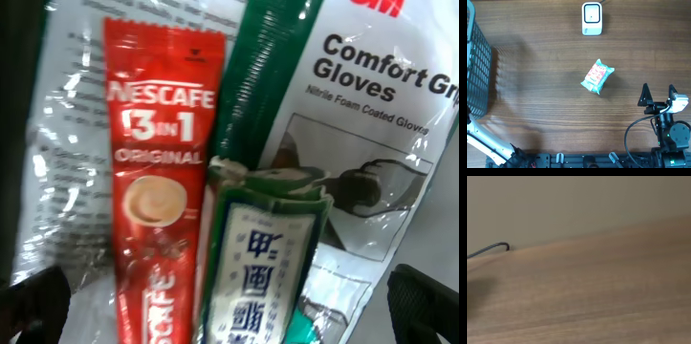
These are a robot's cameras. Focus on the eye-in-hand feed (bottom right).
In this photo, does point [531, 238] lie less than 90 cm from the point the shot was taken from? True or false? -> true
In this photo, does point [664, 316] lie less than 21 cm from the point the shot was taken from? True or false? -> false
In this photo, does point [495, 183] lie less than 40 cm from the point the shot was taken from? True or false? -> false
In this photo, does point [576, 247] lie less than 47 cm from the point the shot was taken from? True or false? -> false
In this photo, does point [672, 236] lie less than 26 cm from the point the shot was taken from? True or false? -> false
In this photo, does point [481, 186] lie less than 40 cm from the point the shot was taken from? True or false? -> false
